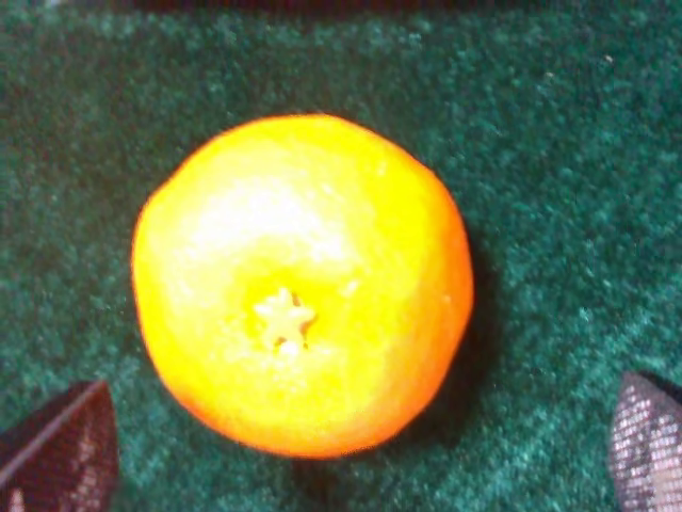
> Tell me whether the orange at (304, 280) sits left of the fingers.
yep
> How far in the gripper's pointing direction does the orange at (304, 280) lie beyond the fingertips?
approx. 11mm
